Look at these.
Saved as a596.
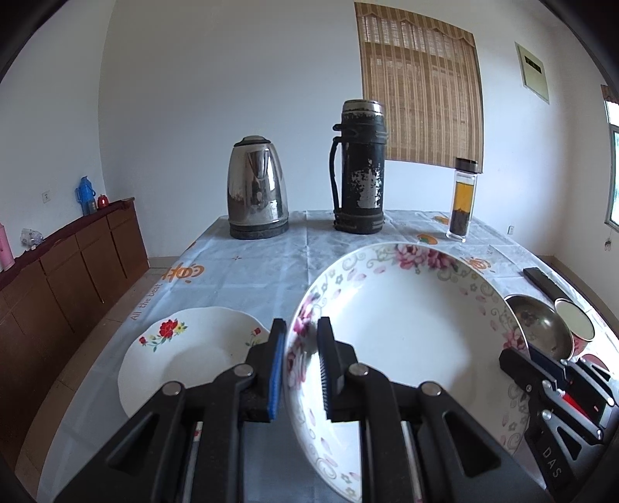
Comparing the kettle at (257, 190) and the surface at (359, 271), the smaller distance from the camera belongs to the surface at (359, 271).
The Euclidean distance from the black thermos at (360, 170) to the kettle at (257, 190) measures 242 mm.
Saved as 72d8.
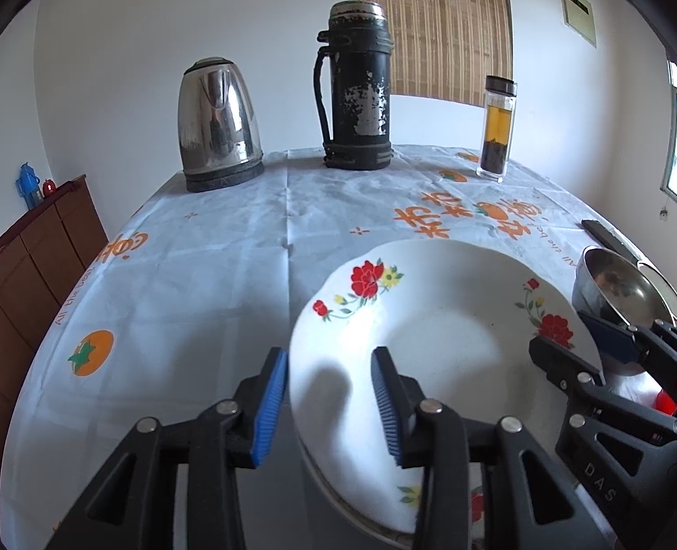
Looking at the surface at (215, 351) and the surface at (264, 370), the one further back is the surface at (215, 351).
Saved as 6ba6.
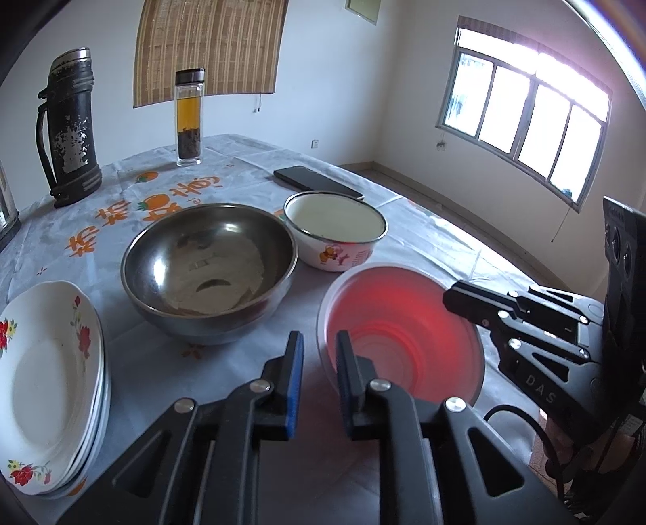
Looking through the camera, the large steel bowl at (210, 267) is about 188 mm away.
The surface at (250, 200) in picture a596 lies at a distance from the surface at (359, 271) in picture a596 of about 441 mm.
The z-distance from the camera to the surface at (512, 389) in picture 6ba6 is 160 mm.
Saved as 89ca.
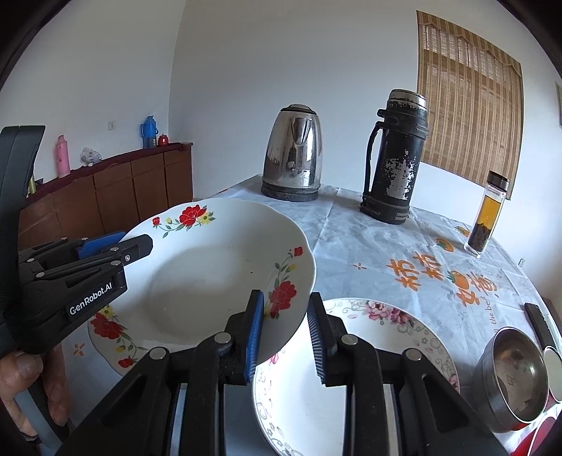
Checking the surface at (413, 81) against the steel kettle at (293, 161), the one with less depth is the steel kettle at (293, 161).
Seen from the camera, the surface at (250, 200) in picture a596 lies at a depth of 536 mm.
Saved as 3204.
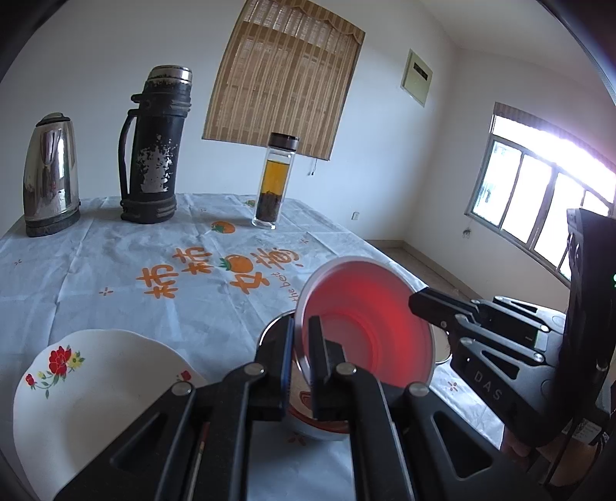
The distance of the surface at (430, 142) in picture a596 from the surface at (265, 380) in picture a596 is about 2100 mm.
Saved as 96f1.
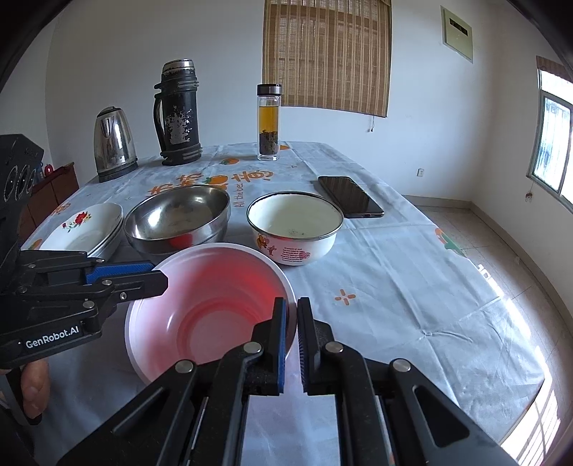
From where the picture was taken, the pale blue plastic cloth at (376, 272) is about 235 mm away.
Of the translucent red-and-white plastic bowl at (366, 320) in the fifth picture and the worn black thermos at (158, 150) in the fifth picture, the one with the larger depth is the worn black thermos.
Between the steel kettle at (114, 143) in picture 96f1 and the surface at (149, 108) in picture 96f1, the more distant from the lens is the surface at (149, 108) in picture 96f1.
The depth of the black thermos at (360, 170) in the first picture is 501 mm.
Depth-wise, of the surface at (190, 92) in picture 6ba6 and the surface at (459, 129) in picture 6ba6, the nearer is the surface at (190, 92) in picture 6ba6.
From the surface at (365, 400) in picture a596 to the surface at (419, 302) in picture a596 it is 114 mm.
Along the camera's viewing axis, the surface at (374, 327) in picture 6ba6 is 178 mm out.
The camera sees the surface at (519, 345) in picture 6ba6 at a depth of 90 mm.
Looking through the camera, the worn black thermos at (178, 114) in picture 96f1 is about 479 mm away.
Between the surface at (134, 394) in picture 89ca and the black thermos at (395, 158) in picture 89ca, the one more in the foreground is the surface at (134, 394) in picture 89ca.
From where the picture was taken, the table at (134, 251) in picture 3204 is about 315 mm away.
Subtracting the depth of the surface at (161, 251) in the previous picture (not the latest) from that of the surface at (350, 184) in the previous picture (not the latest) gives 2006 mm.
